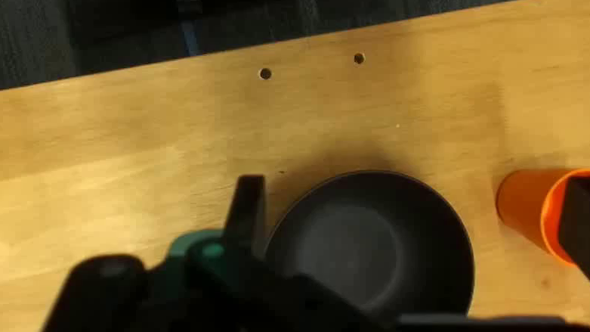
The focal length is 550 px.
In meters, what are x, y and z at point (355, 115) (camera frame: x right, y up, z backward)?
(0.053, 0.044, -0.478)

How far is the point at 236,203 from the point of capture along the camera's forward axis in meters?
0.139

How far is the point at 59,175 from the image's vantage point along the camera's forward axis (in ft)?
1.456

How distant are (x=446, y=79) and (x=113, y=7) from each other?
0.890m

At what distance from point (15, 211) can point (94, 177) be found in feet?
0.210

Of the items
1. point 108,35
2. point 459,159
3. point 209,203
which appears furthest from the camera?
point 108,35

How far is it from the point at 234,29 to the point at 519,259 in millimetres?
869

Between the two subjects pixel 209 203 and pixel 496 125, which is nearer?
pixel 209 203

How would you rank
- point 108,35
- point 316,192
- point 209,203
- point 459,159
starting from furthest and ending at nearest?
1. point 108,35
2. point 459,159
3. point 209,203
4. point 316,192

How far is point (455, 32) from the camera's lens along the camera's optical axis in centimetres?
48.4

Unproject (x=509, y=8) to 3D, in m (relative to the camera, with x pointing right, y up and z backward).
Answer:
(0.195, 0.143, -0.491)

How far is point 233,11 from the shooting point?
121.0cm

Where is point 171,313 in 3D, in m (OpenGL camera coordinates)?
(-0.025, -0.029, -0.114)

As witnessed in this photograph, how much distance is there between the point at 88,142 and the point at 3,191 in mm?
73

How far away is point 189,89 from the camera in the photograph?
452 millimetres

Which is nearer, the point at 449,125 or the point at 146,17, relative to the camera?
the point at 449,125

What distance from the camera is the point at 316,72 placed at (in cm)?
46.7

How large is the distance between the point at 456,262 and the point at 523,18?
0.230 metres

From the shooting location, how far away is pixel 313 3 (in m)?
1.238

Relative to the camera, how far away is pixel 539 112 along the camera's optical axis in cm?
50.7

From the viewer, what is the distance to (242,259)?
0.114 metres

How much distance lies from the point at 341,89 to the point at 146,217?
0.634 feet

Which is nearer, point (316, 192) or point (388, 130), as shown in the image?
point (316, 192)
